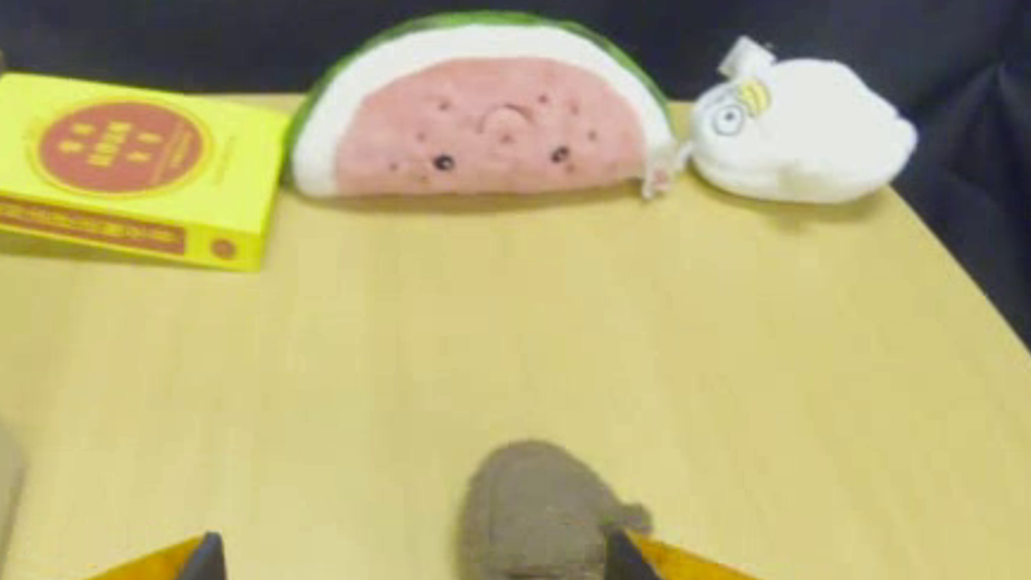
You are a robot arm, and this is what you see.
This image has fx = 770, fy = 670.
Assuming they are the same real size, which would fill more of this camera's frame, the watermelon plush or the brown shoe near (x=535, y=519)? The brown shoe.
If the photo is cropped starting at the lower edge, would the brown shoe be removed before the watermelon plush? Yes.
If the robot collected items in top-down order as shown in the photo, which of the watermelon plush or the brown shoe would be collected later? The brown shoe.
